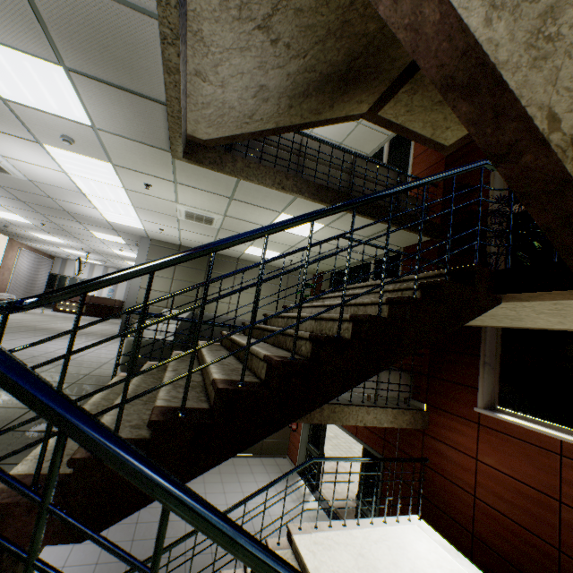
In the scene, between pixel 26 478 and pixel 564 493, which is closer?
pixel 26 478

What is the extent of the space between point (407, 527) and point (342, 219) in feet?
17.4

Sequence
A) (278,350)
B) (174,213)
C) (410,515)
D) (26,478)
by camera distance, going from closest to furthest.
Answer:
(26,478) → (278,350) → (410,515) → (174,213)

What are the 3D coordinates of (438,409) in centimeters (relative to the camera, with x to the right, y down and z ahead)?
(263, 213, 496)

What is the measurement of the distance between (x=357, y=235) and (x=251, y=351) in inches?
190

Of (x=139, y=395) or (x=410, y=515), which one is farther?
(x=410, y=515)

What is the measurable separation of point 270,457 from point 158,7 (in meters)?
11.4

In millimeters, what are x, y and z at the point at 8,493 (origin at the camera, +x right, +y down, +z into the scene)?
(-1198, 893, 1234)

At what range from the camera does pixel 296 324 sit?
177 cm

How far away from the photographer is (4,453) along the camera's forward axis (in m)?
1.83

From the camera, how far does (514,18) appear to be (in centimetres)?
104

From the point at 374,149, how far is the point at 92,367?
351 inches

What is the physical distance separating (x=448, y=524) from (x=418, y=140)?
663cm

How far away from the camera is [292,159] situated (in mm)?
5047

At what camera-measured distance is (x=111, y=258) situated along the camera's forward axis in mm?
15297

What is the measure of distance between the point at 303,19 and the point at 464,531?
22.1 ft

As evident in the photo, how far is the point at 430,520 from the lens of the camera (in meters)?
4.70

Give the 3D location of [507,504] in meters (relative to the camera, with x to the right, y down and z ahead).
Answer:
(2.88, 2.85, 3.74)

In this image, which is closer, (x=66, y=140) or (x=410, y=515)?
(x=66, y=140)

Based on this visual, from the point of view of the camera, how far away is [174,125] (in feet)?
11.1

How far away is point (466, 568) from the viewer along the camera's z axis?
12.8ft

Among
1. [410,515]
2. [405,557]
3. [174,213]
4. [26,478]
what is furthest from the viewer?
[174,213]

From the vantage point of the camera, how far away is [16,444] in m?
1.96
